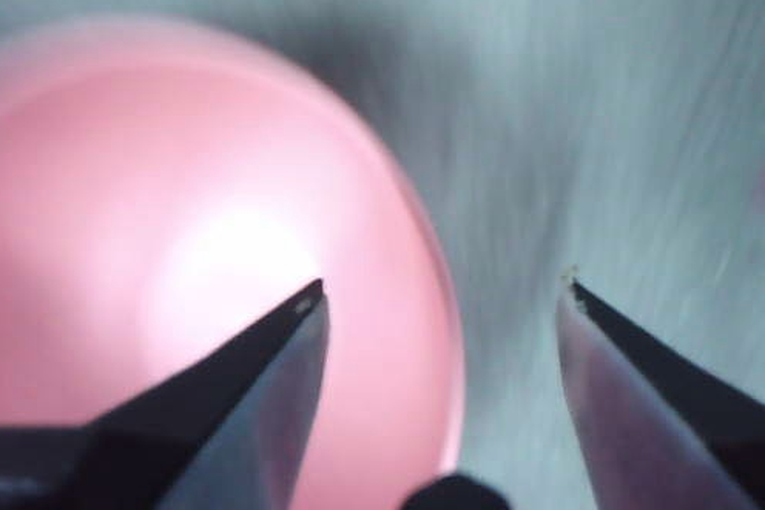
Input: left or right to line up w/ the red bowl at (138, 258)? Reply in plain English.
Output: Confirmed: left.
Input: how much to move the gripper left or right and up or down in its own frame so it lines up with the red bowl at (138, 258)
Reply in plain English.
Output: It's 9.5 centimeters left and 3.4 centimeters down in the gripper's frame.
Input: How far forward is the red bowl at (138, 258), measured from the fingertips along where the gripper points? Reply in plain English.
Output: 7.7 centimeters.
